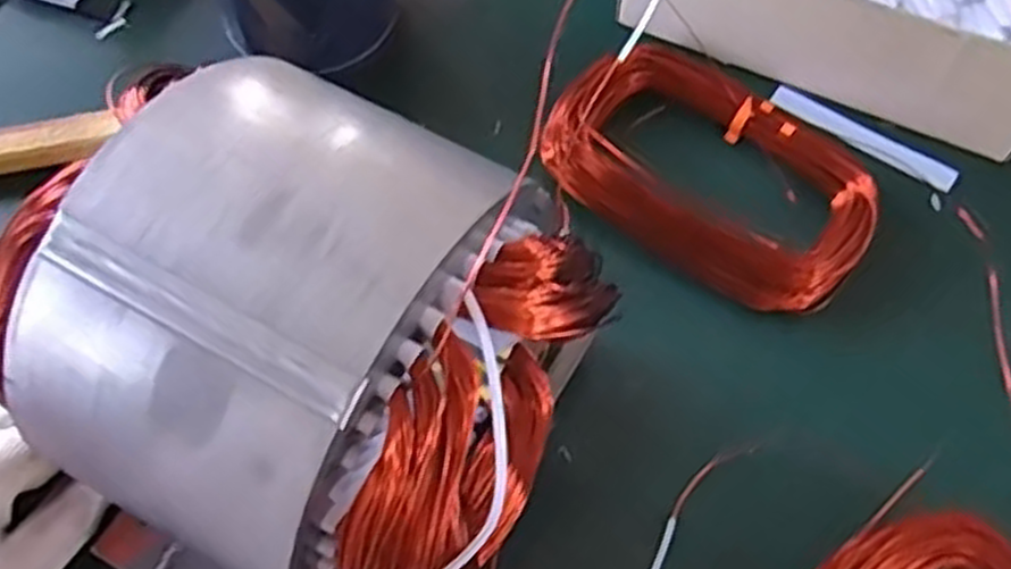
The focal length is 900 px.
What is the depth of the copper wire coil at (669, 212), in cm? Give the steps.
Edges: (566, 88), (855, 268)
True size ≈ 18.1 cm
Size in pixels = sqrt((855 - 566)^2 + (268 - 88)^2) = 340 px
Depth = focal length * true size / size in pixels = 900 * 18.1 / 340 = 47.9 cm
